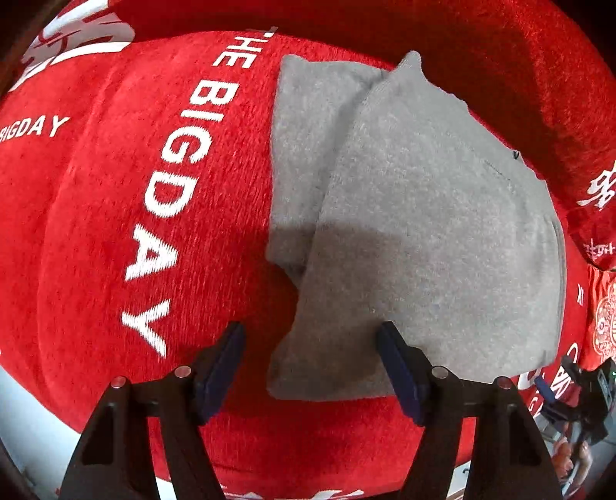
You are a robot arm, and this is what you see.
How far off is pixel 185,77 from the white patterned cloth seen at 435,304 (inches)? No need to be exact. I don't see the white patterned cloth anywhere in the frame.
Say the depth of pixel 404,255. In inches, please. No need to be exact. Somewhere near 5 inches.
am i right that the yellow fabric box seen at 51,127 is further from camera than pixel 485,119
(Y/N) I can't tell, because I don't see any yellow fabric box.
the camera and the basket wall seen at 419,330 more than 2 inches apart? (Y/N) I'd need a view that shows the basket wall, and this one doesn't.
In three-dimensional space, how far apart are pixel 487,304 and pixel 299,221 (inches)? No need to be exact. roughly 6 inches
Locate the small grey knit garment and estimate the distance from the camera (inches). 424,215, 5 inches
